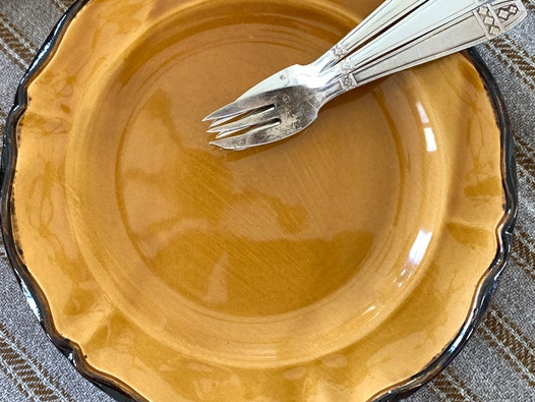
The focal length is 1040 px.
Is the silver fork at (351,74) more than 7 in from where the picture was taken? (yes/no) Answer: yes
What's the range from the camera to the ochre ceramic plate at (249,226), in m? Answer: 0.438
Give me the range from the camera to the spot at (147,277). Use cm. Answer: 43.8
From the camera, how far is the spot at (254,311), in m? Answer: 0.437
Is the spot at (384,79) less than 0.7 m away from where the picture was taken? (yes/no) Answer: yes
